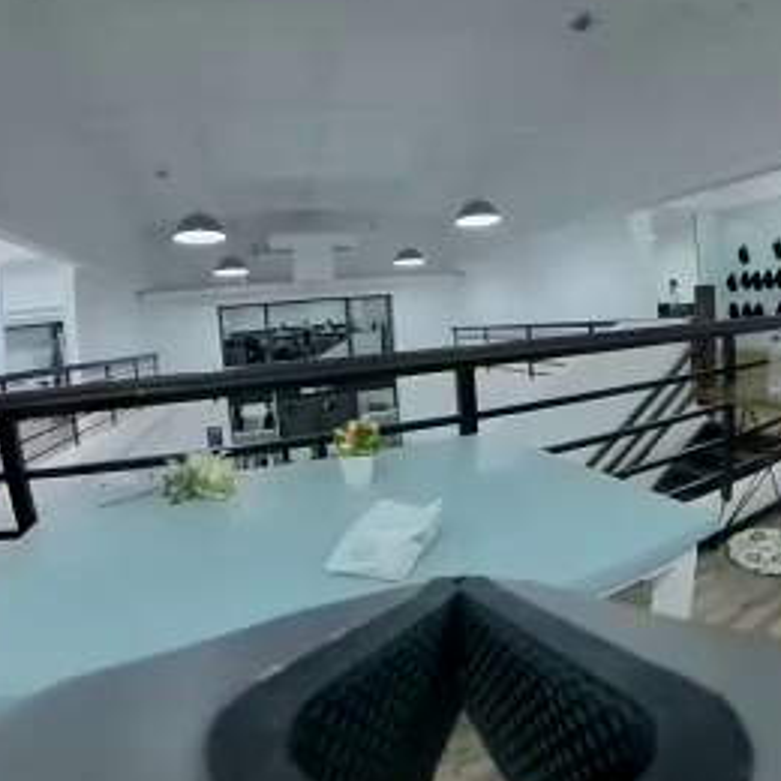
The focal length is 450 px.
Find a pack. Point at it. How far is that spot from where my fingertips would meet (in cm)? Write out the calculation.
Where the fingertips would meet: pixel (478, 555), depth ≈ 11.0 cm
Pack: pixel (388, 536), depth ≈ 62.1 cm
Forward = object depth - fingertip depth = 62.1 - 11.0 = 51.1 cm
Right of the fingertips ≈ -9.1 cm
Down from the fingertips ≈ 22.0 cm
Total distance = √(forward² + right² + down²) = √(51.1² + (-9.1)² + 22.0²) = 56.4 cm
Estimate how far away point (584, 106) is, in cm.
410.7
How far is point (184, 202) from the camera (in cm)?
515.1
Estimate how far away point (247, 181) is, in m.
5.12
